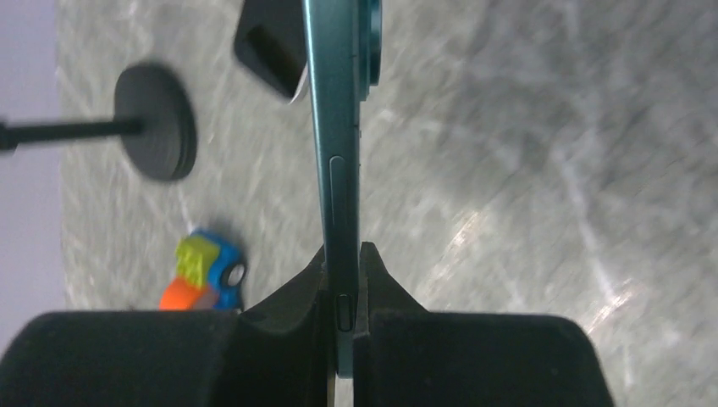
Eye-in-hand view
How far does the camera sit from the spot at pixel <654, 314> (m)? 0.171
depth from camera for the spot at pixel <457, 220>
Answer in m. 0.212
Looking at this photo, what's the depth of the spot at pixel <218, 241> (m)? 0.317
